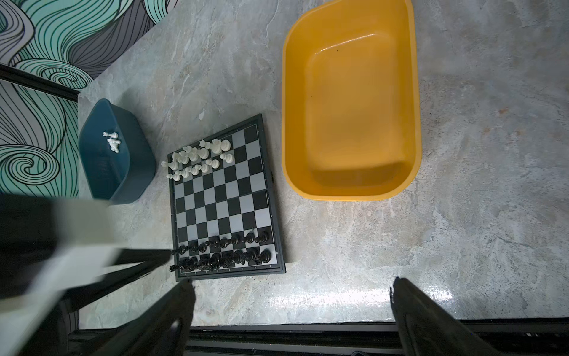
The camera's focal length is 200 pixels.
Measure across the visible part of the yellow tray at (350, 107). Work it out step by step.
True size ~ 16.5 cm
Opposite edges: (282, 100), (419, 100)
Size in pixels = 419 - 282 = 137 px
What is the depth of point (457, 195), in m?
0.245
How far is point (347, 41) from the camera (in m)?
0.313
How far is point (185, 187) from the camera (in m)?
0.410
